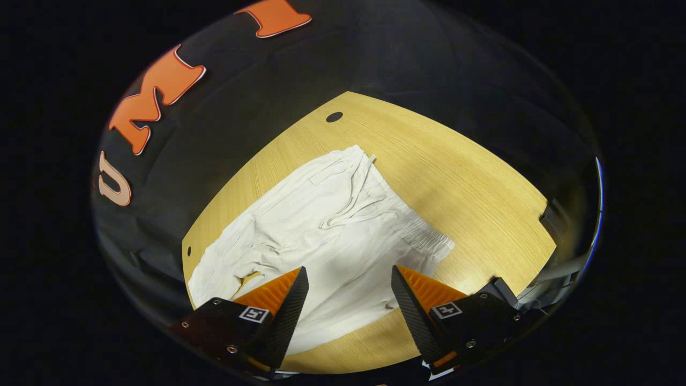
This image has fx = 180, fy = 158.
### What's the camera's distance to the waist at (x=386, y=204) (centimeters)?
around 24 centimeters

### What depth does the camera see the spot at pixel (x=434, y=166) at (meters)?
around 0.25 meters

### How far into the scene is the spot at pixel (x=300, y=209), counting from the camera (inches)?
around 12 inches

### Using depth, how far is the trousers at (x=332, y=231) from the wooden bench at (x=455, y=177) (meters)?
around 0.21 meters

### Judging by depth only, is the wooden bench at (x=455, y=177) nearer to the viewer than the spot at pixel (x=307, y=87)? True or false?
true

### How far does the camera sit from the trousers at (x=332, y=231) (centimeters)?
around 25 centimeters

